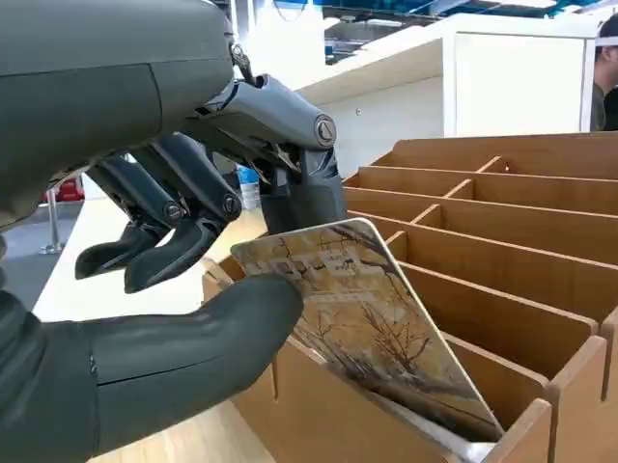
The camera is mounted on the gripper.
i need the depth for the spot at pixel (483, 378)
About 12.7 cm from the camera.
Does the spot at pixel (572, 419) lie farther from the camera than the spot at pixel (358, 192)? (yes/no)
no
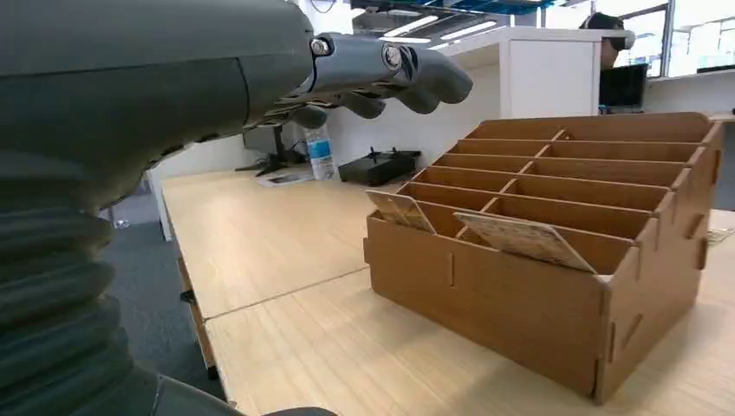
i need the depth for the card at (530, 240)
About 19.4 cm from the camera.
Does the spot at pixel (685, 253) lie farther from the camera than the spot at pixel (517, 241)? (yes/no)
yes
